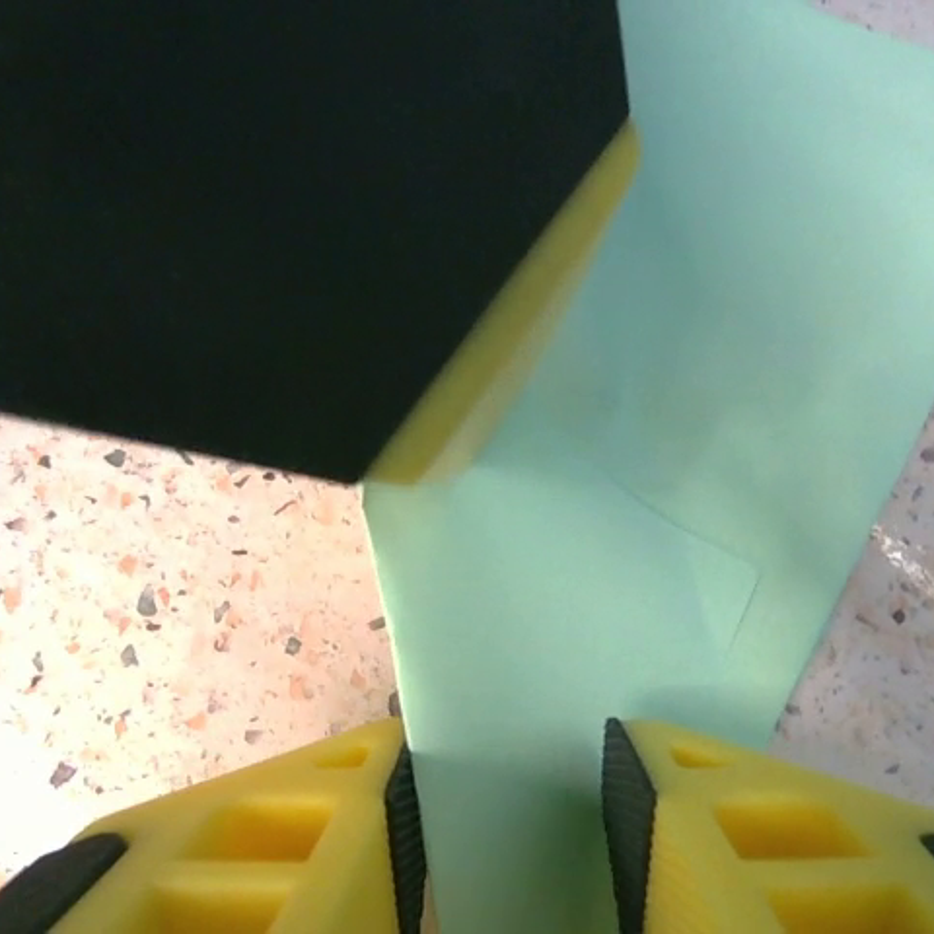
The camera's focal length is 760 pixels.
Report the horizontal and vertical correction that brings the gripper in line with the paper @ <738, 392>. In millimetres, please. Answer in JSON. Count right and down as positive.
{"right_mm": 35, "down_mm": -30}
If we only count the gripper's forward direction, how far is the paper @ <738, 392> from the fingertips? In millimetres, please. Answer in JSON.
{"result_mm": 47}
